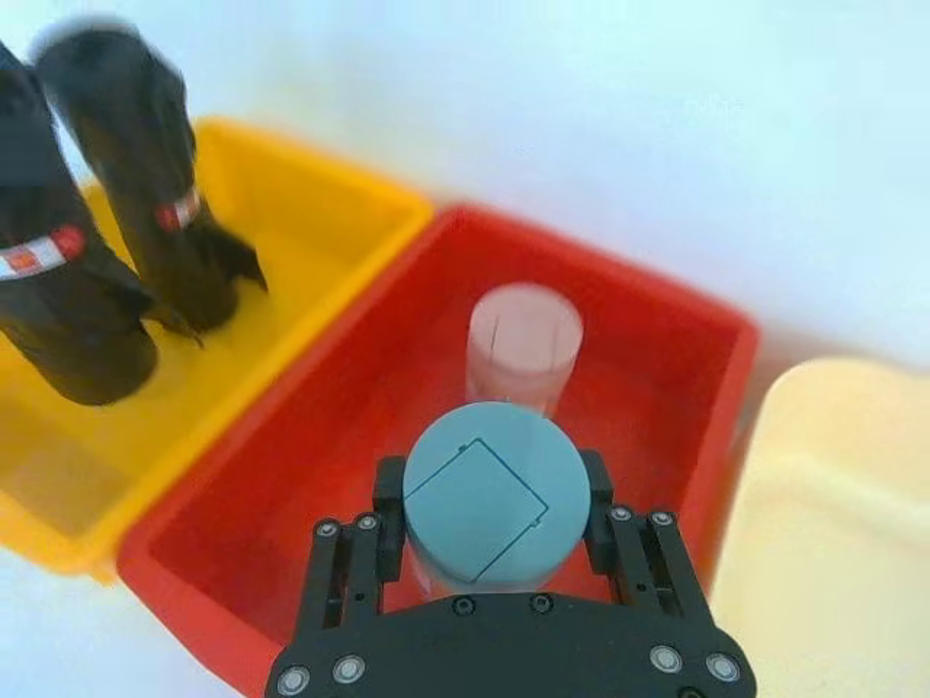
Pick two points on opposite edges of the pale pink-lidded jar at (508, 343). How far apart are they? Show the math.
True size: about 4.8 cm
Edges: (468, 336), (577, 355)
Size in pixels = sqrt((577 - 468)^2 + (355 - 336)^2) = 111 px
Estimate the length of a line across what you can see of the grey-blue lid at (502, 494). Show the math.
True size: about 4.6 cm
Edges: (403, 497), (590, 493)
Size in pixels = sqrt((590 - 403)^2 + (497 - 493)^2) = 187 px
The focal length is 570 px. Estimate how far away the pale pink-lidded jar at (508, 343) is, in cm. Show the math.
Distance from the camera = focal length * true size / size in pixels = 570 * 4.8 / 111 = 24.6 cm
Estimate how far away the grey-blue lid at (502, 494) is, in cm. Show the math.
Distance from the camera = focal length * true size / size in pixels = 570 * 4.6 / 187 = 14.0 cm
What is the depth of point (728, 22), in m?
0.218
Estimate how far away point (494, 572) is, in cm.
13.1
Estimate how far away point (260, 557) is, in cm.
26.5
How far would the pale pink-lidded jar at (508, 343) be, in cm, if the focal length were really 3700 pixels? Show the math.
Distance from the camera = focal length * true size / size in pixels = 3700 * 4.8 / 111 = 160.0 cm
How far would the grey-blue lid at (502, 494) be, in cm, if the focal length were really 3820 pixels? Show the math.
Distance from the camera = focal length * true size / size in pixels = 3820 * 4.6 / 187 = 94.0 cm
